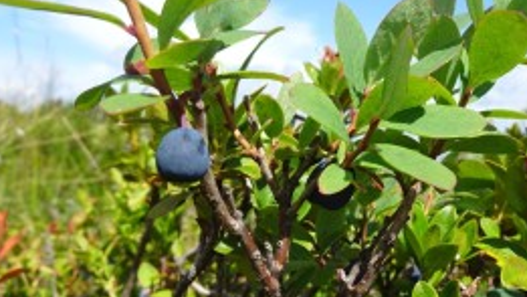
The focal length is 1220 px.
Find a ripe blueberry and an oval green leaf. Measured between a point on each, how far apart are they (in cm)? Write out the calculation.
Ripe blueberry: at (182, 154), depth ≈ 21.7 cm
Oval green leaf: at (437, 122), depth ≈ 22.4 cm
Gap across the image ≈ 4.6 cm
Depth gap = 22.4 - 21.7 = 0.7 cm
Total distance = √(gap across the image² + depth gap²) = √(4.6² + 0.7²) = 4.7 cm
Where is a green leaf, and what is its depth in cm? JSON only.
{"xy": [41, 7], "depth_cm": 20.0}
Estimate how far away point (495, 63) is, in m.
0.23
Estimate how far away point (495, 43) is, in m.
0.23
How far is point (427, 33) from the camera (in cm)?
23.2
